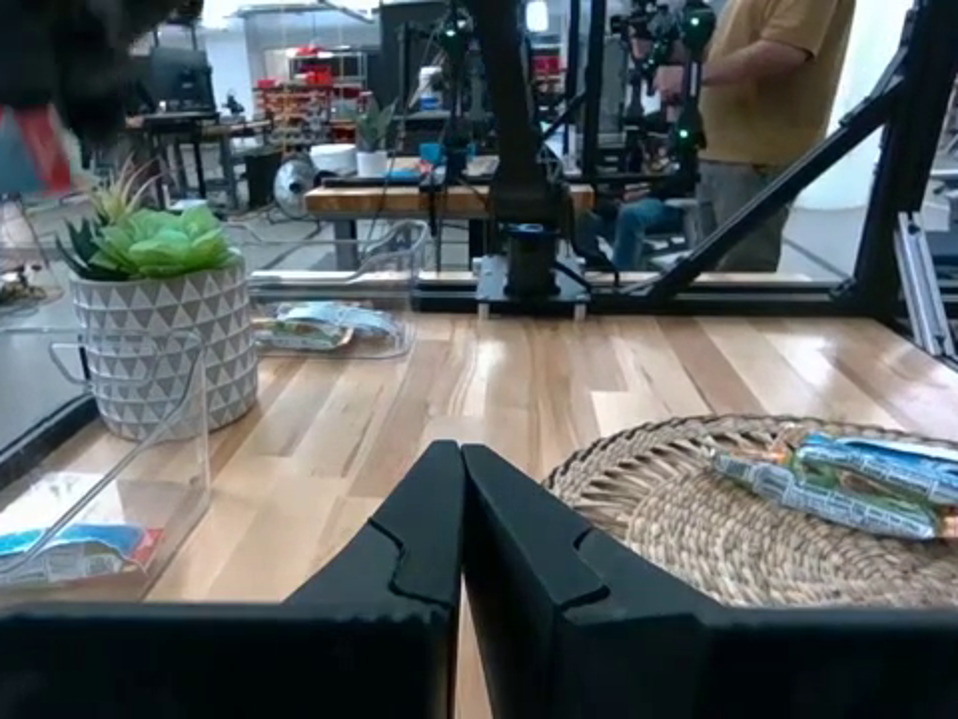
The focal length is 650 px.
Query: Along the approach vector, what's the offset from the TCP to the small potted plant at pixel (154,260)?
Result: About 35.3 cm, forward only.
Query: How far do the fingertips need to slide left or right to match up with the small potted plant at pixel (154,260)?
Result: Roughly 19.0 cm to the left.
